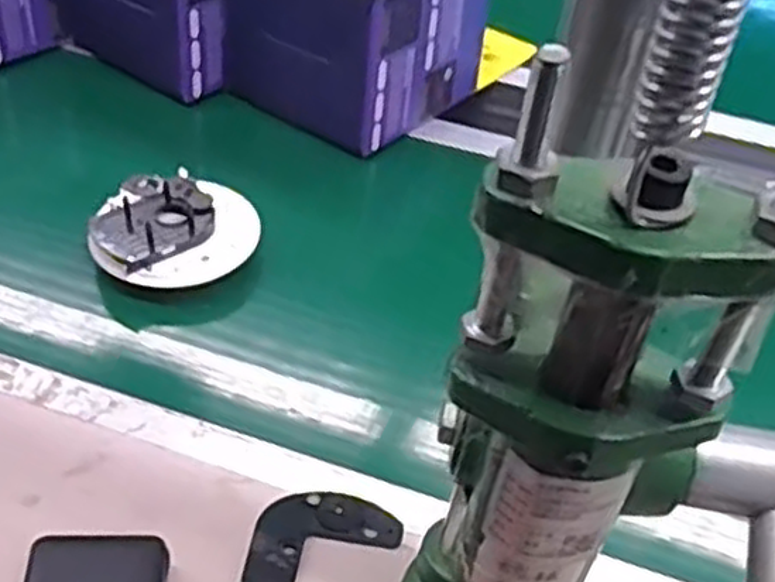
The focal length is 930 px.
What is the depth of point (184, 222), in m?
0.696
